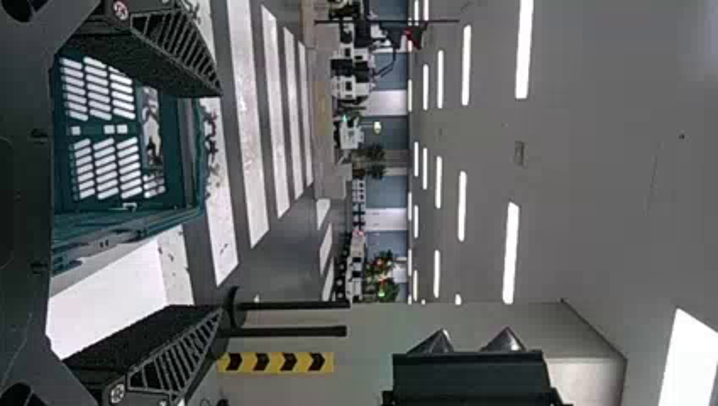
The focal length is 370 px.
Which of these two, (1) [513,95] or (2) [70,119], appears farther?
(1) [513,95]

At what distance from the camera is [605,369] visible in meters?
2.349

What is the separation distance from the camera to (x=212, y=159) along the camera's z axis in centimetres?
247.1

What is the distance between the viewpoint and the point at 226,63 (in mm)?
2713

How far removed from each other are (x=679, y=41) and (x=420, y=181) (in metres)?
8.736

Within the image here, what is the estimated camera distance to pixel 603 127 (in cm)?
250.8

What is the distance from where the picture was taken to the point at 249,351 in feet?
8.395

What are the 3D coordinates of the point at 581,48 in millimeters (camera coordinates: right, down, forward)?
(1680, -1159, 2750)

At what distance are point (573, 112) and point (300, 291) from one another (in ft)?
12.879

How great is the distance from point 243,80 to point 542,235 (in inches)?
119.93

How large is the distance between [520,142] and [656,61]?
1874mm

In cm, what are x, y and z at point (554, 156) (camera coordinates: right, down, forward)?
(170.7, -39.2, 319.4)

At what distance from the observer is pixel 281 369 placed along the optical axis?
2416 millimetres

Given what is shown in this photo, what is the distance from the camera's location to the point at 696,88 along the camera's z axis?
5.889 feet

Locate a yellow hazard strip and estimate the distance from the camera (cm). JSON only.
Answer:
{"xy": [276, 361], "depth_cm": 244.0}

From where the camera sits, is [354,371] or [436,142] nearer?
[354,371]

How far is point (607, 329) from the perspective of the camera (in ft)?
8.263

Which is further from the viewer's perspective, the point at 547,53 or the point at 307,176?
the point at 307,176
